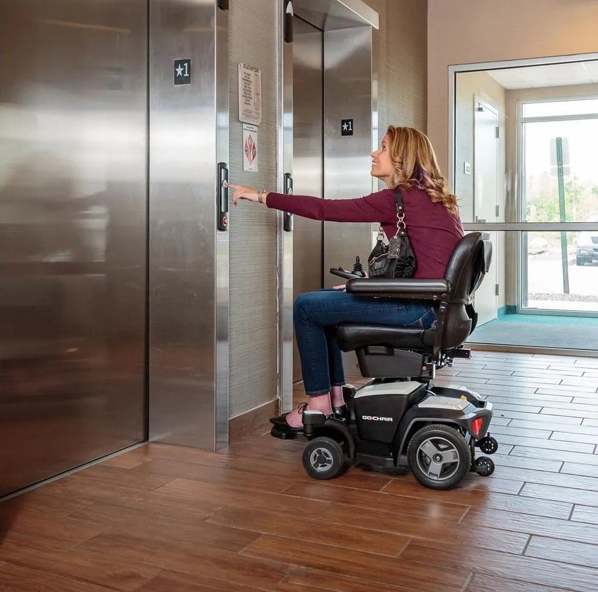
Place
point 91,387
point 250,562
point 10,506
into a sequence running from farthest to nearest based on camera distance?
point 91,387, point 10,506, point 250,562

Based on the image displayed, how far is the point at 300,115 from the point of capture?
177 inches

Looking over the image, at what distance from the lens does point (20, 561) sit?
203cm

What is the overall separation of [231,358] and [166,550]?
3.90ft

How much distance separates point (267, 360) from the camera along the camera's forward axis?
11.6 ft

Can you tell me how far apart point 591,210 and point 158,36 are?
3.81 meters

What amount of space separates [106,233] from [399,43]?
328cm

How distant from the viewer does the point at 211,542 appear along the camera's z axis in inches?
85.5

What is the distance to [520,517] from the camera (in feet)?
7.84

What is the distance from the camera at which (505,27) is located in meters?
5.95

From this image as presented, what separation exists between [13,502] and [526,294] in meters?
4.43

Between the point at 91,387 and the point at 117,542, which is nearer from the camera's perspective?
the point at 117,542

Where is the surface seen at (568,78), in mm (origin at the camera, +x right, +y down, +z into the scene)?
(1978, -1596, 5801)

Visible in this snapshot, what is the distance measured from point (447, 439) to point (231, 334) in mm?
1019

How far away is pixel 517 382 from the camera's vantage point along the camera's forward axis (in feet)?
15.2

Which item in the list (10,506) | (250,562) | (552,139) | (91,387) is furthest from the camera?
(552,139)

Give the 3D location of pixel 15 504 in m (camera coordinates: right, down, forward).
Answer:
(-0.89, 0.65, 2.46)

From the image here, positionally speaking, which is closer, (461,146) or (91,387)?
(91,387)

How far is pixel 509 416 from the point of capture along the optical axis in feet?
12.2

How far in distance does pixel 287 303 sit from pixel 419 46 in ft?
10.7

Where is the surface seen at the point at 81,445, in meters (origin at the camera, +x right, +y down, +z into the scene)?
(-0.79, 0.54, 2.85)

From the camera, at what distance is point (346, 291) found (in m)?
2.78
